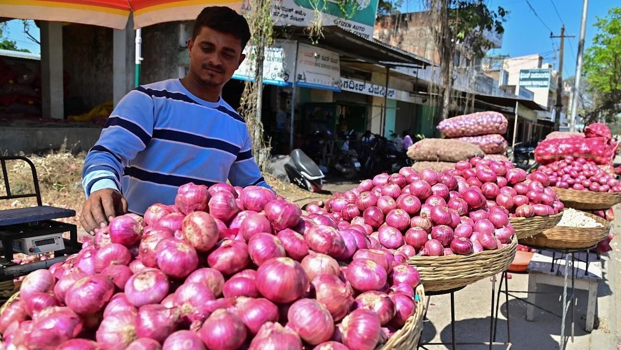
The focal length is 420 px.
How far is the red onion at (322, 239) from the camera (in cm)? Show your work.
Opposite edges: (305, 239), (343, 239)
Real size ≈ 12.3 cm
Size in pixels = 343 - 305 = 38 px
Depth = focal length · real size / size in pixels = 420 · 12.3 / 38 = 135.9 cm
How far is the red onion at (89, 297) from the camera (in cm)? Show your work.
Opposite edges: (65, 295), (113, 294)
Real size ≈ 12.0 cm
Size in pixels = √((113 - 65)² + (295 - 294)²) = 48 px
Depth = focal length · real size / size in pixels = 420 · 12.0 / 48 = 105.0 cm
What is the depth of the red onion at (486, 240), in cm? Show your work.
Opposite edges: (478, 241), (498, 241)
Real size ≈ 11.0 cm
Size in pixels = 498 - 478 = 20 px
Depth = focal length · real size / size in pixels = 420 · 11.0 / 20 = 231.0 cm
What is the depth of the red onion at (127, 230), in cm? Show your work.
Opposite edges: (108, 230), (142, 230)
Real size ≈ 10.4 cm
Size in pixels = 142 - 108 = 34 px
Depth = focal length · real size / size in pixels = 420 · 10.4 / 34 = 128.5 cm
